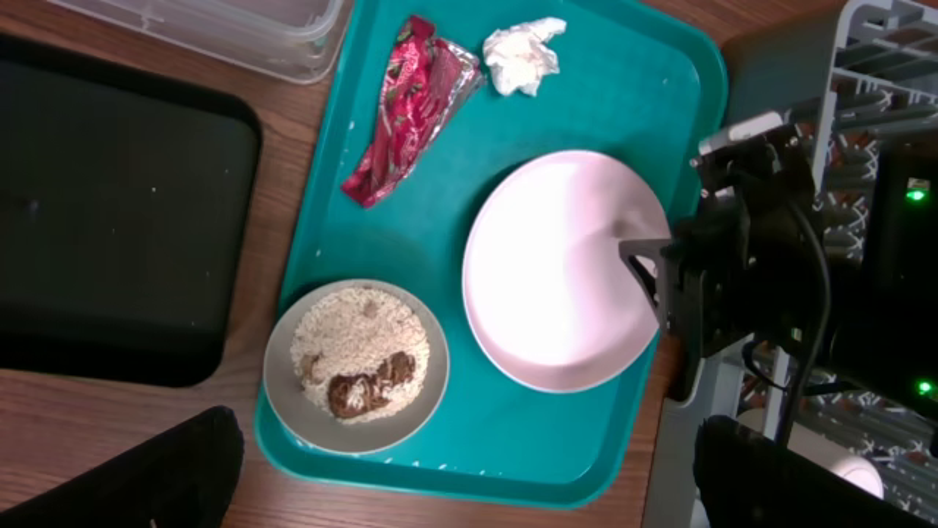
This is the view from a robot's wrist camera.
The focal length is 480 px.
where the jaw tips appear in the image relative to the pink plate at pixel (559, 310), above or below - below
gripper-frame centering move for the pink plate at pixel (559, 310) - right by 72mm, down by 133mm
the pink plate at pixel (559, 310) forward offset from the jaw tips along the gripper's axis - 264mm
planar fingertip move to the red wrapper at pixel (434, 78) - left by 25mm, up by 44mm
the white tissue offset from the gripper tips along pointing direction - 296mm
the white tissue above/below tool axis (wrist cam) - up by 56mm
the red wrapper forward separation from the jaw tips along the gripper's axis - 279mm
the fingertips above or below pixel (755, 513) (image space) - above
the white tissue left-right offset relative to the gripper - right by 35mm
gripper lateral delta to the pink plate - right by 72mm
